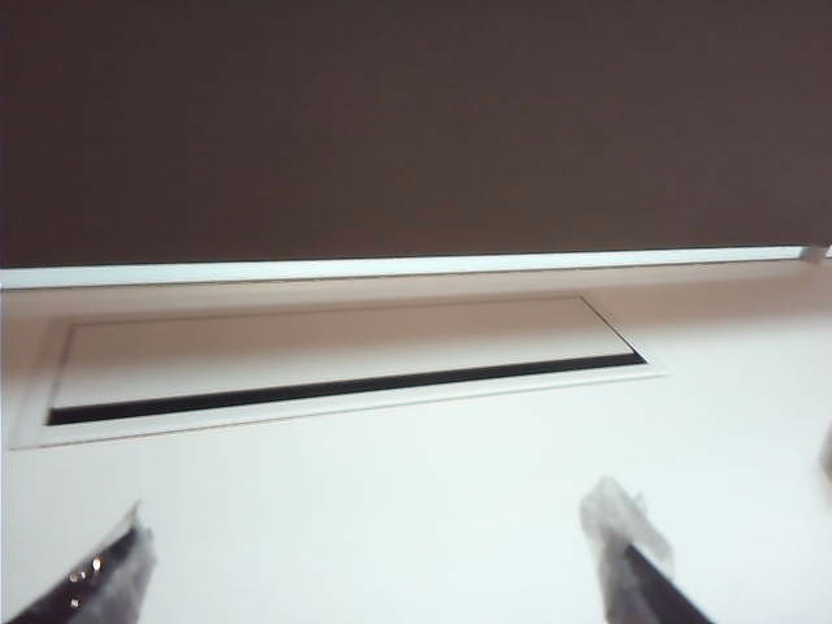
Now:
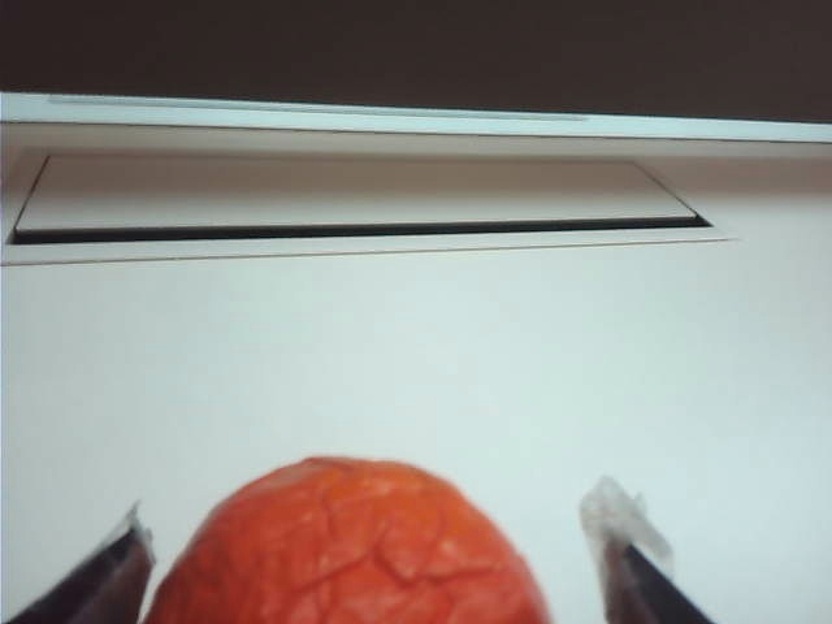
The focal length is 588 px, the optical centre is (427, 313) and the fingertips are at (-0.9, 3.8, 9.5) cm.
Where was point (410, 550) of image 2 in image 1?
out of view
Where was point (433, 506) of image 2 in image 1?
out of view
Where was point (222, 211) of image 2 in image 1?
[229, 374]
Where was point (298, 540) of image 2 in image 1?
out of view
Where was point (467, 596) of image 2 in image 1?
out of view
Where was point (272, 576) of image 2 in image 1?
out of view
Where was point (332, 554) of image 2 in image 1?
out of view
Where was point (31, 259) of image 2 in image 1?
[67, 439]
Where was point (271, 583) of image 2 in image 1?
out of view
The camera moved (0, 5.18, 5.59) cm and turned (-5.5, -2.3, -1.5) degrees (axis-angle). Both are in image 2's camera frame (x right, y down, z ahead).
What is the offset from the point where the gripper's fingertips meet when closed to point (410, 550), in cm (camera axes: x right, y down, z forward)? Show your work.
In image 1: out of view, so can't triangulate
Depth ≈ 9.1 cm
Right of the camera = (x - centre x) * depth / focal length = (410 - 427) * 9.1 / 588 = -0.3 cm
Down from the camera = (y - centre y) * depth / focal length = (550 - 313) * 9.1 / 588 = 3.7 cm
From the fingertips = (right, down, depth) - fingertips = (-0.3, 3.7, 9.1) - (-0.9, 3.8, 9.5) = (0.6, -0.1, -0.4) cm
Between the fingers? yes
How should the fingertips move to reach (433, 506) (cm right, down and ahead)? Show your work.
In image 1: out of view, so can't triangulate
Depth ≈ 10.0 cm
Right of the camera = (x - centre x) * depth / focal length = (433 - 427) * 10.0 / 588 = 0.1 cm
Down from the camera = (y - centre y) * depth / focal length = (506 - 313) * 10.0 / 588 = 3.3 cm
From the fingertips = (right, down, depth) - fingertips = (0.1, 3.3, 10.0) - (-0.9, 3.8, 9.5) = (1.0, -0.5, 0.5) cm
Between the fingers? maybe
